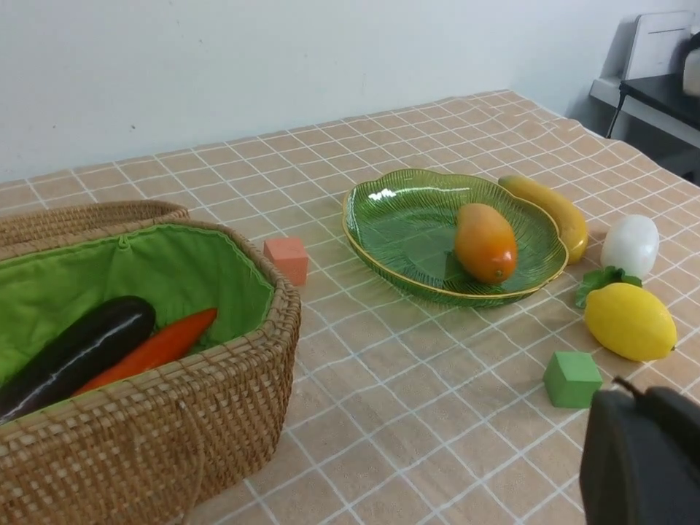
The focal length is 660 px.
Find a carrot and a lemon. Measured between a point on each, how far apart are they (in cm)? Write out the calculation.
Carrot: pixel (170, 343), depth ≈ 50.6 cm
Lemon: pixel (627, 318), depth ≈ 63.6 cm
Difference across the image ≈ 39.9 cm
Depth difference = 63.6 - 50.6 = 13.0 cm
Distance = √(difference across the image² + depth difference²) = √(39.9² + 13.0²) = 42.0 cm
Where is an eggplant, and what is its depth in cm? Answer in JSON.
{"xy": [112, 329], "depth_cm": 49.6}
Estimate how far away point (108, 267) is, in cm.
50.1
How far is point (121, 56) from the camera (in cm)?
77.0
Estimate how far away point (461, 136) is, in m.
1.11
